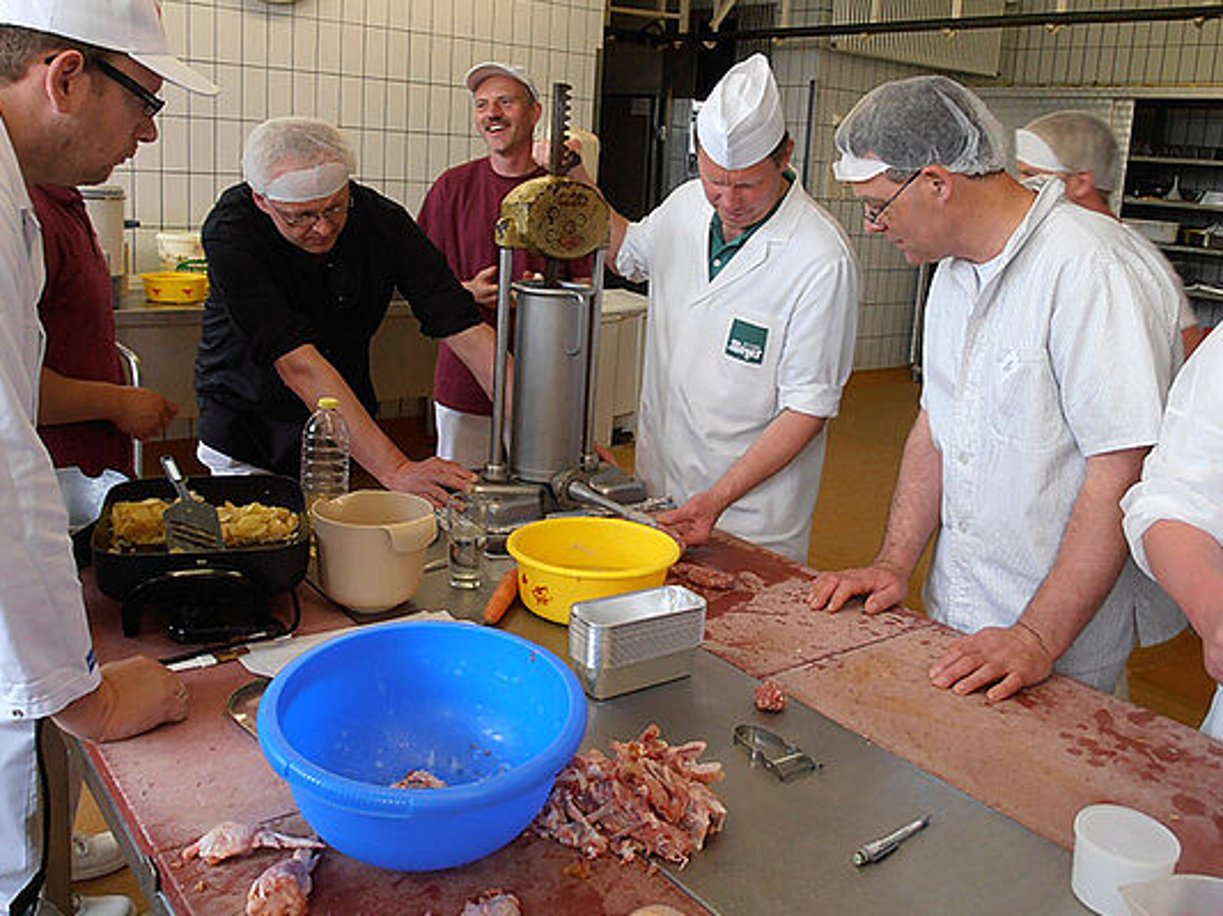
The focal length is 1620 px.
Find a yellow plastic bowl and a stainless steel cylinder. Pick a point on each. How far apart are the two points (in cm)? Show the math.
Yellow plastic bowl: pixel (586, 561), depth ≈ 256.7 cm
Stainless steel cylinder: pixel (551, 379), depth ≈ 286.7 cm
Gap across the image ≈ 30.7 cm
Depth gap = 286.7 - 256.7 = 30.0 cm
Distance = sqrt(gap across the image^2 + depth gap^2) = sqrt(30.7^2 + 30.0^2) = 42.9 cm
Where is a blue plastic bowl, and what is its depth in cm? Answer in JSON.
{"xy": [421, 726], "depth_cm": 204.4}
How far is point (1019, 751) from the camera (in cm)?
211.6
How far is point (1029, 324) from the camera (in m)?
2.536
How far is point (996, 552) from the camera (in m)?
2.667
